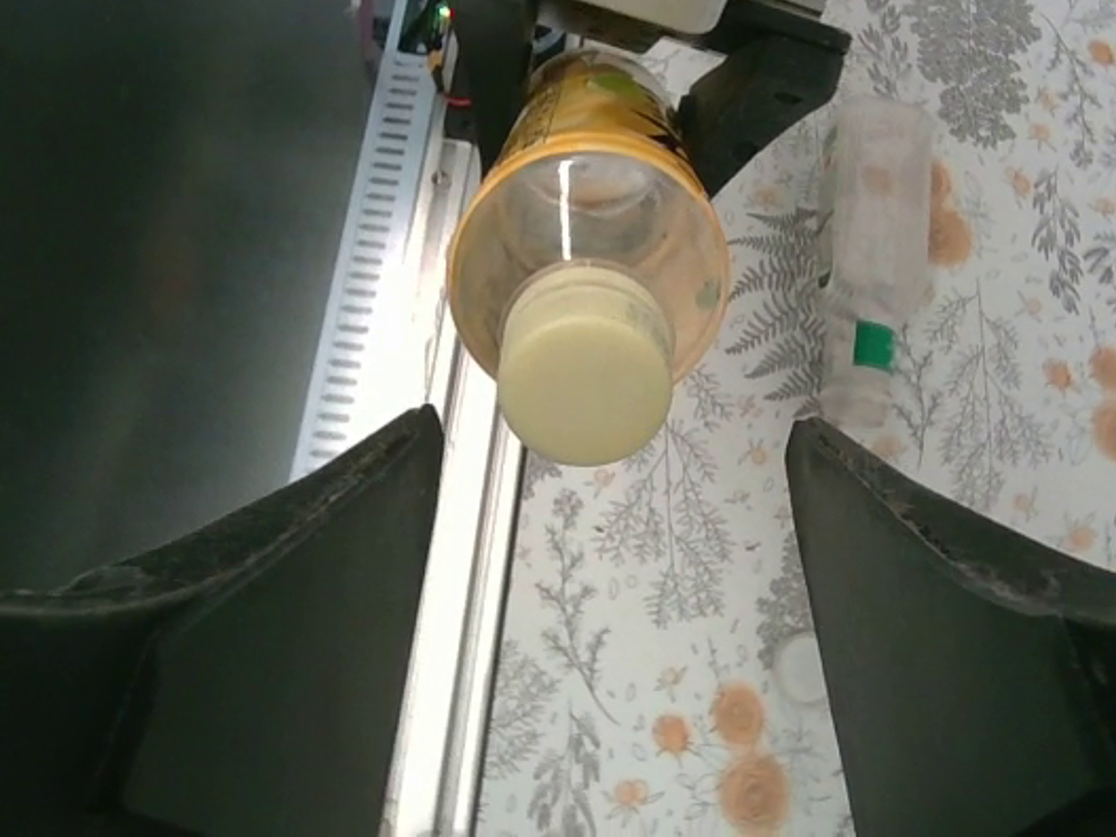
If the robot pushed the green cap at (876, 341) sideways toward the white cap at (584, 370), would it push to the left or right, as seen by the camera? left
If the hand sits mid-frame, which side of it, right or left, has more room to spare because of the green cap at (876, 341)? left
If a depth map placed the white cap at (584, 370) at the distance where the green cap at (876, 341) really is, would the mapped distance for the white cap at (584, 370) be too high or too low? too high
